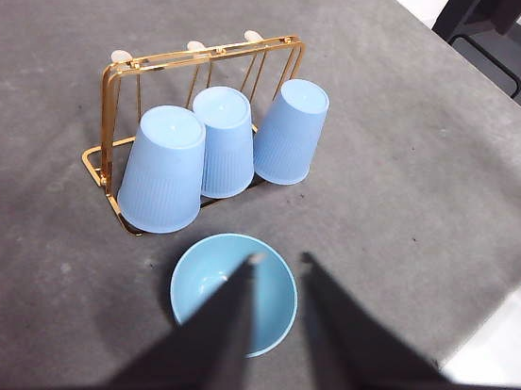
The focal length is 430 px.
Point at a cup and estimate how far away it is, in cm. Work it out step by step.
Location: (159, 192)
Opposite edges: (155, 232), (167, 105)
Span in the image = sqrt((167 - 155)^2 + (232 - 105)^2) = 128 px
Actual span ≈ 12.6 cm
Depth = focal length * actual span / span in the image = 430 * 12.6 / 128 = 42.3 cm
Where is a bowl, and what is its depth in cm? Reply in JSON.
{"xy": [206, 267], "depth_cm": 43.6}
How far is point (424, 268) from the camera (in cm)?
56.4
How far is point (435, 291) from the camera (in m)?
0.55
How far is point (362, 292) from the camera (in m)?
0.51
